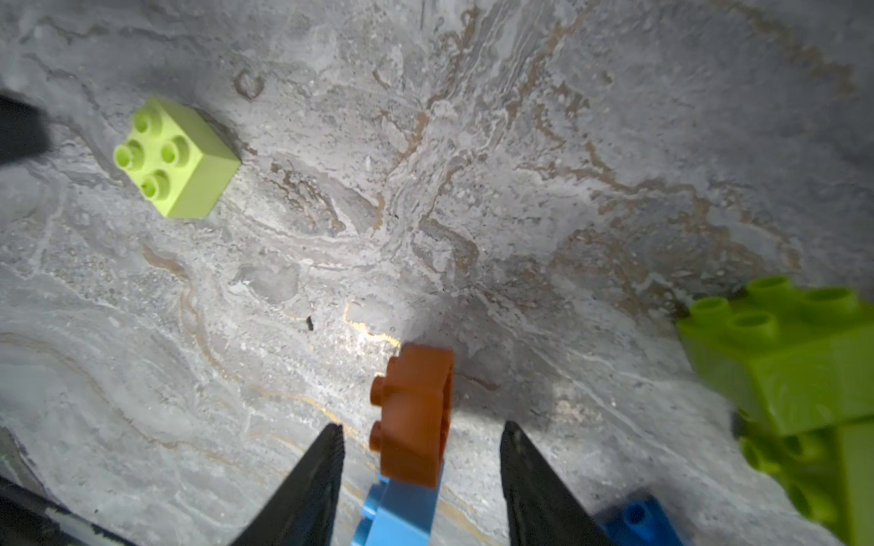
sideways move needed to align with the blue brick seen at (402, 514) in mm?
8 millimetres to the left
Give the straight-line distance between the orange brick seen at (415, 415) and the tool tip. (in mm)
8 millimetres
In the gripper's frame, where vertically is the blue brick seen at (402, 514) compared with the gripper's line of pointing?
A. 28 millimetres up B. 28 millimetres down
B
